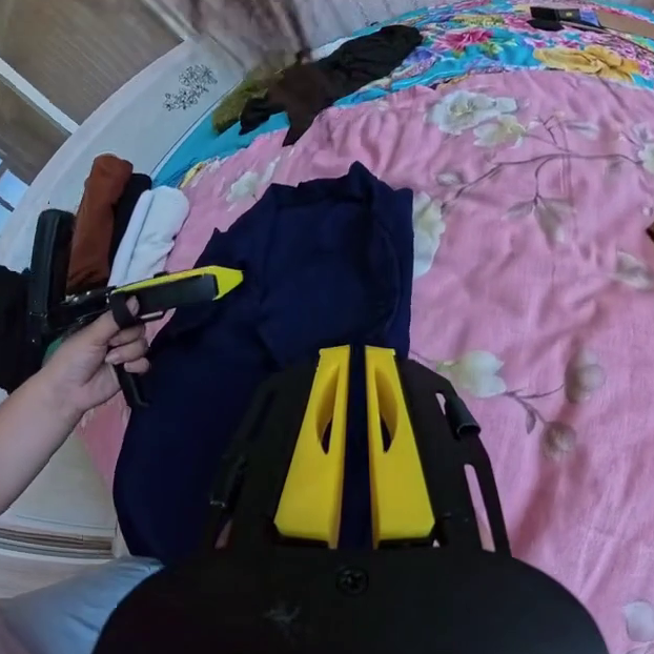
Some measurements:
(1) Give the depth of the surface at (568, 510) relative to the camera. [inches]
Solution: The estimated depth of the surface at (568, 510) from the camera is 4.3 inches.
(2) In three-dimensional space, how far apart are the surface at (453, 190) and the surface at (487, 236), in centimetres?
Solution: A straight line from the surface at (453, 190) to the surface at (487, 236) would be 7.1 centimetres long.
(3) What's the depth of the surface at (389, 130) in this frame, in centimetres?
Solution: The surface at (389, 130) lies at roughly 35.9 centimetres from the camera.
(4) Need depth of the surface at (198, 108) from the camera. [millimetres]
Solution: Along the camera's viewing axis, the surface at (198, 108) is 1218 millimetres out.
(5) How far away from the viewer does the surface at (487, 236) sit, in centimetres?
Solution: From where the picture was taken, the surface at (487, 236) is about 22.5 centimetres away.
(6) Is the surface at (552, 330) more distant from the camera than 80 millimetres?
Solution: Yes.
